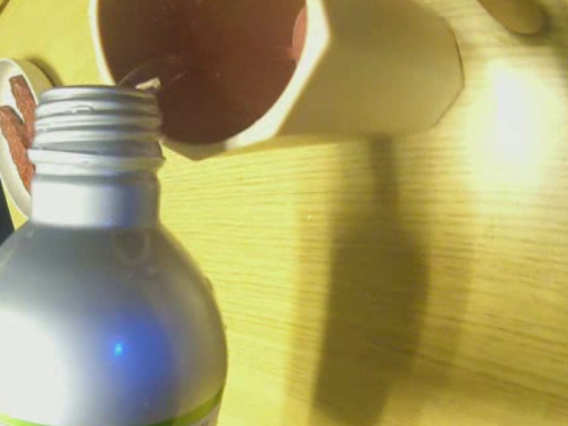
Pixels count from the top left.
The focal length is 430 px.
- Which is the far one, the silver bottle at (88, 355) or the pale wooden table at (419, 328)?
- The pale wooden table
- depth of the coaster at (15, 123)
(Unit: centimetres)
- 43.8 cm
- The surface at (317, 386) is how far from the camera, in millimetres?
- 260 mm
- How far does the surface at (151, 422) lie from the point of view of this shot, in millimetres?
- 69 mm
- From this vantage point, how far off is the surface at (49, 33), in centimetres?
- 36.7 cm
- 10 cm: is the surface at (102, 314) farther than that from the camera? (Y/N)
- N
